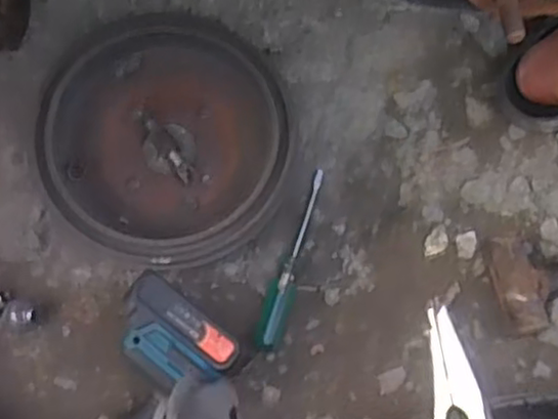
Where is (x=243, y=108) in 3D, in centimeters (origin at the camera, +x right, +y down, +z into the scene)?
(-3.6, -10.1, 70.5)

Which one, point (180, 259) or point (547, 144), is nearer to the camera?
point (180, 259)

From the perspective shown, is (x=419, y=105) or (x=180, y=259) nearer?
(x=180, y=259)

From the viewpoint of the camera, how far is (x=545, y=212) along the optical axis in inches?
27.14

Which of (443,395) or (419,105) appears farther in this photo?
(419,105)

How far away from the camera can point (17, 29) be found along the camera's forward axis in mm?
713

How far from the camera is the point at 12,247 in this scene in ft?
2.20

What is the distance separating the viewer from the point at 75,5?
733 millimetres

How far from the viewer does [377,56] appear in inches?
28.48

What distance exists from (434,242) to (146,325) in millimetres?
286

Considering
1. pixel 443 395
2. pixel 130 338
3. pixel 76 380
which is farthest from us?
pixel 76 380

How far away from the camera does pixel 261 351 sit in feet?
2.14

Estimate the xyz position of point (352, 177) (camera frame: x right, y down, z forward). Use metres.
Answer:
(0.073, -0.032, 0.701)

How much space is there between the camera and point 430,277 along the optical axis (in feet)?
2.23

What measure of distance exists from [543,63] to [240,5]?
0.31m

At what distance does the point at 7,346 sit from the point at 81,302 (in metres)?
0.07

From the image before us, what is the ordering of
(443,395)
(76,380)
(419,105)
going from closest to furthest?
(443,395) < (76,380) < (419,105)

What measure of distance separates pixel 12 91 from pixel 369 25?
0.37 m

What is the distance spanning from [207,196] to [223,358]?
0.17 m

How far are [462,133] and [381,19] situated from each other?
0.478 feet

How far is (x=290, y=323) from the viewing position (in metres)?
0.66

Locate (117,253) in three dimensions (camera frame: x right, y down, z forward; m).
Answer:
(-0.141, 0.038, 0.623)

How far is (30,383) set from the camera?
645 millimetres
